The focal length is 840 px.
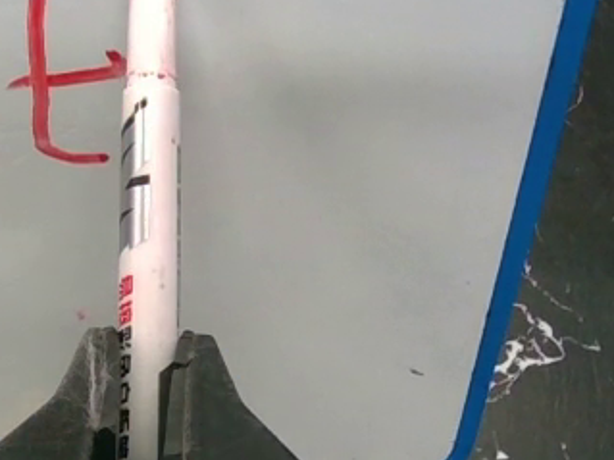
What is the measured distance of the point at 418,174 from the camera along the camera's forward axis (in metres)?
0.186

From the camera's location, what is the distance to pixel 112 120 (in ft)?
0.558

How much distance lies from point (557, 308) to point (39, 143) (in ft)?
0.691

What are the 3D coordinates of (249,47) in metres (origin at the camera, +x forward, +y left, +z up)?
(0.162, 0.012, 0.035)

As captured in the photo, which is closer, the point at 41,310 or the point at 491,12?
the point at 491,12

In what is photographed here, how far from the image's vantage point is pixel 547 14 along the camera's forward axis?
0.542ft

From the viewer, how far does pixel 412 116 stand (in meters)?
0.176

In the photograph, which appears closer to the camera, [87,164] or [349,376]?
[87,164]

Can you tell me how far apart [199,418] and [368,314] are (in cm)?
11.8

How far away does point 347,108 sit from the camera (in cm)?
17.3

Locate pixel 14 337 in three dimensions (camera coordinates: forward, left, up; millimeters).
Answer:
(209, 76, -28)

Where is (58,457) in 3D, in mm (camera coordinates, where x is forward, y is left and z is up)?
(84, 26, -24)

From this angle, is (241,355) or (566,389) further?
(566,389)

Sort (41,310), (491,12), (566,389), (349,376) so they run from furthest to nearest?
(566,389), (349,376), (41,310), (491,12)

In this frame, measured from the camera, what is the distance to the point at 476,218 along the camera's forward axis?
0.195 m

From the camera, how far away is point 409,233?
0.646ft

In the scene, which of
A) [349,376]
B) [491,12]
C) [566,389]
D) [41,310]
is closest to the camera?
[491,12]

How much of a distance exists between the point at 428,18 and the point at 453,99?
0.062 ft

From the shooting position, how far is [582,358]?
31.1 cm

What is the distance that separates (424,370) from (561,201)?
129mm

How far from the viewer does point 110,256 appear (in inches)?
7.70

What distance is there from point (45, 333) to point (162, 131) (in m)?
0.097

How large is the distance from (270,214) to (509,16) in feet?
0.210
